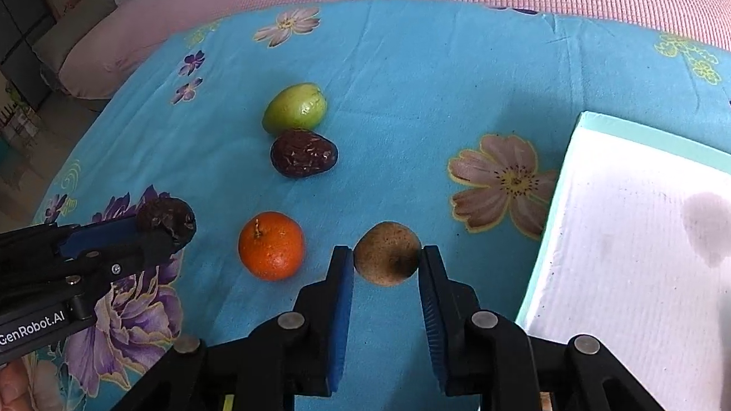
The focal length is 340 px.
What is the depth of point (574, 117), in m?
0.206
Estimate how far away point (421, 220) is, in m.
0.189
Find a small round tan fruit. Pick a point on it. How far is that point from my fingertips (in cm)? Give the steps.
Where the fingertips would meet: at (384, 262), depth ≈ 12.9 cm
Small round tan fruit: at (388, 254), depth ≈ 12.0 cm
Ahead = object depth − fingertip depth = 12.0 − 12.9 = -0.9 cm
Right of the fingertips ≈ 0.1 cm
Down from the fingertips ≈ -0.6 cm
Total distance = √(ahead² + right² + down²) = √((-0.9)² + 0.1² + (-0.6)²) = 1.1 cm
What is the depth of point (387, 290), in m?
0.168
